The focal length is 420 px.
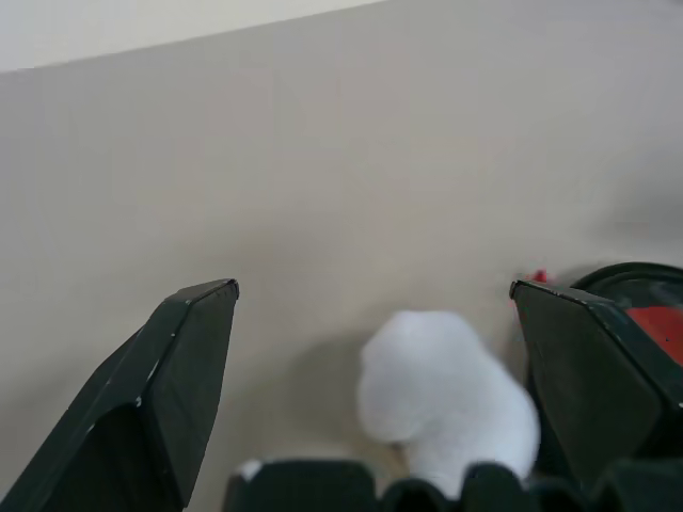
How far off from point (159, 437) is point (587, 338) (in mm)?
72

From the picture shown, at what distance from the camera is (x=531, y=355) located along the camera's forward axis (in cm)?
9.5

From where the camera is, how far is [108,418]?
57 millimetres

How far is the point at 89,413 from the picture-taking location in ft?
0.190

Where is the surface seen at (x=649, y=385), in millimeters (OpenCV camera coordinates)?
(45, 19, 61)

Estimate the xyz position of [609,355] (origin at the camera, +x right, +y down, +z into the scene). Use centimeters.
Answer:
(4.3, 1.6, 6.7)

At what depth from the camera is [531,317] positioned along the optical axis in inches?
3.82

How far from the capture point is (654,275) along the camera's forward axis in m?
0.200

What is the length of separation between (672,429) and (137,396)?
0.075 m

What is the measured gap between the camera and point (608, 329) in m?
0.069

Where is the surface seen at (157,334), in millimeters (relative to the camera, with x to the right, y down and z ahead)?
(-30, 12, 68)

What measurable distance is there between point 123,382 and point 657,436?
0.255 ft

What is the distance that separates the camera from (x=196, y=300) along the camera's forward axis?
0.079m

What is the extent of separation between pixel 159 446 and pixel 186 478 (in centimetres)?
1.0

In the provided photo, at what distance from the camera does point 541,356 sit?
9.0cm

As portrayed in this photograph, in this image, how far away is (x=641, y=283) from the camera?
19.7 cm
